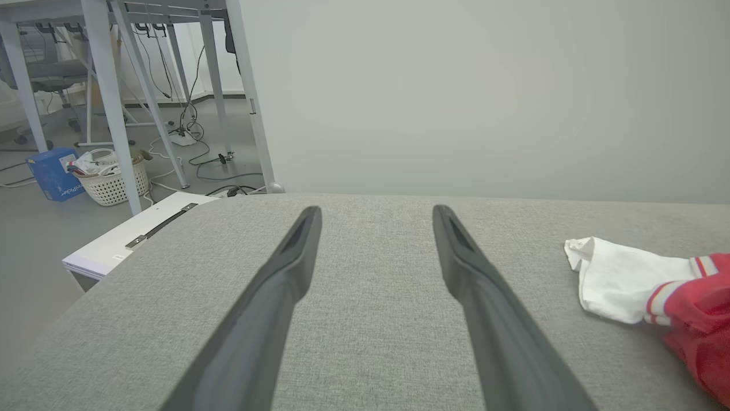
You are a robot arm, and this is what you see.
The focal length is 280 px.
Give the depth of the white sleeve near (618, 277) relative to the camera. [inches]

9.7

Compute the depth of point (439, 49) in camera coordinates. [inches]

19.6

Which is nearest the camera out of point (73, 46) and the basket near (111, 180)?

basket near (111, 180)

